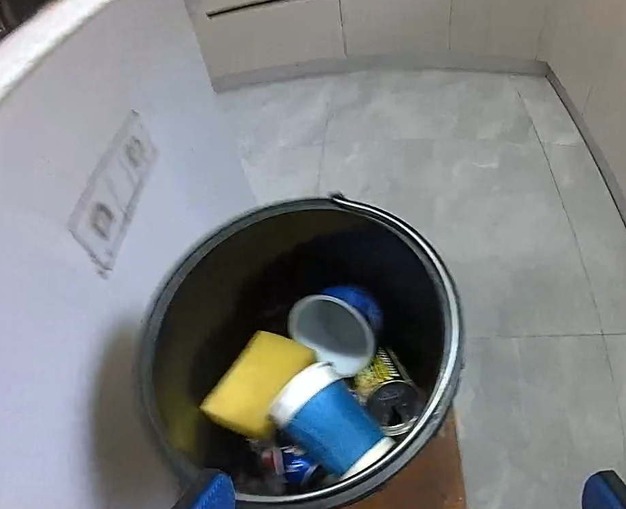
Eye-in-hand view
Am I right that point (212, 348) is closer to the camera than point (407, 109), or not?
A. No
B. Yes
B. Yes
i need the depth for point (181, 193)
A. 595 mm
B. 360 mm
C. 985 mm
A. 595 mm
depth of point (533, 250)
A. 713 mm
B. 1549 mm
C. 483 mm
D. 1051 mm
D. 1051 mm
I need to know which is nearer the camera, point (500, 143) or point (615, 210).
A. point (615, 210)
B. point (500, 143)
A. point (615, 210)
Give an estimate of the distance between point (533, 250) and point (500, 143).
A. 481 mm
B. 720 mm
A. 481 mm
